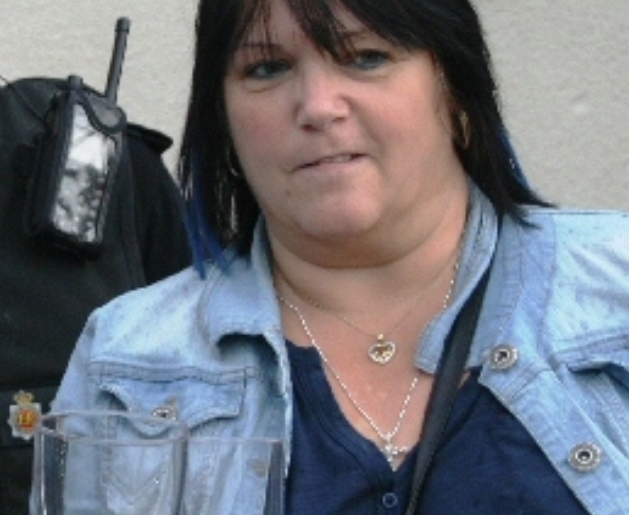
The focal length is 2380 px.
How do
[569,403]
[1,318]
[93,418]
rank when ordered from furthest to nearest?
[1,318]
[569,403]
[93,418]

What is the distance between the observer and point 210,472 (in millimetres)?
2095

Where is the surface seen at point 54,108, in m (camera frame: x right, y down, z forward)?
(-0.37, -0.21, 3.37)

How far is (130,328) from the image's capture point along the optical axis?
104 inches

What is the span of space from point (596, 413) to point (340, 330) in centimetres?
30

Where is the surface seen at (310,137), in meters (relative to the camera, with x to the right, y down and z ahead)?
(0.00, -0.13, 2.53)

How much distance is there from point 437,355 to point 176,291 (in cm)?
33

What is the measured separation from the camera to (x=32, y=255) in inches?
128

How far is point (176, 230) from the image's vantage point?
3.50m

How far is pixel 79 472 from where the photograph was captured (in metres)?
2.01

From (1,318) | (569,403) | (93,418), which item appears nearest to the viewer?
(93,418)

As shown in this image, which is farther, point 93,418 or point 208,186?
point 208,186

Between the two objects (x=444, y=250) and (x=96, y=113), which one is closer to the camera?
(x=444, y=250)

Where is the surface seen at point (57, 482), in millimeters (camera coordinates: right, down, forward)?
(-219, 191, 2025)

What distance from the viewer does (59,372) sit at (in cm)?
320

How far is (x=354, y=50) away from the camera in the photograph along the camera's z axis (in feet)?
8.40

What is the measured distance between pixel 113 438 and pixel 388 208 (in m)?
0.61

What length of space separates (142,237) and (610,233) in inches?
38.5

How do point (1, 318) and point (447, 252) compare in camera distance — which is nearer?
point (447, 252)

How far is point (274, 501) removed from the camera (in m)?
2.16

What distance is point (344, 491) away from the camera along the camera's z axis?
2469 millimetres

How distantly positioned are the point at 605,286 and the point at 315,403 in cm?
34

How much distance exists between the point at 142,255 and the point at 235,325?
2.93 ft
